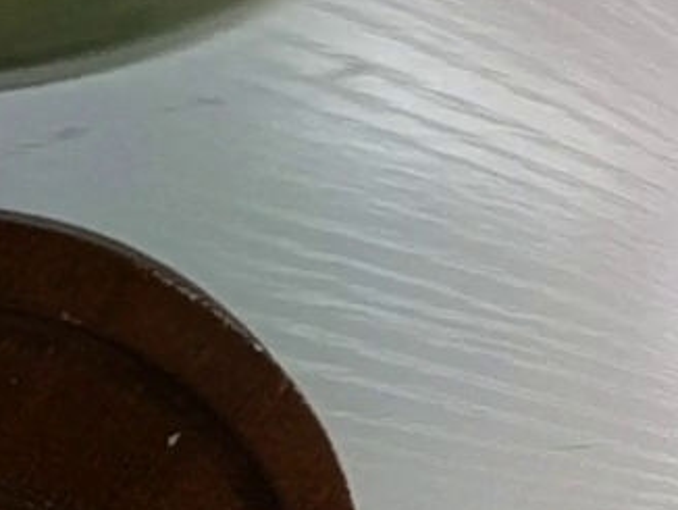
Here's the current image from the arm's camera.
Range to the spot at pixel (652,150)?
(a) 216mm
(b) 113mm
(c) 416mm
b
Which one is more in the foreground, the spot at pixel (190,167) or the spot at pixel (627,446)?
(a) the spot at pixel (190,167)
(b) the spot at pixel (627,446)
a
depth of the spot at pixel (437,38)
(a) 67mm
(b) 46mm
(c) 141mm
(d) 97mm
d
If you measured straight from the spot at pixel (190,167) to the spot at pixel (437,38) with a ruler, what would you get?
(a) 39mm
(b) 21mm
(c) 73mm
a
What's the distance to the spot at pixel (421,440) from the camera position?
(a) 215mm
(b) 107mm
b
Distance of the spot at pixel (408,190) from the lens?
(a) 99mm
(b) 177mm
a
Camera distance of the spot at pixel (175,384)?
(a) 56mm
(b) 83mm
b
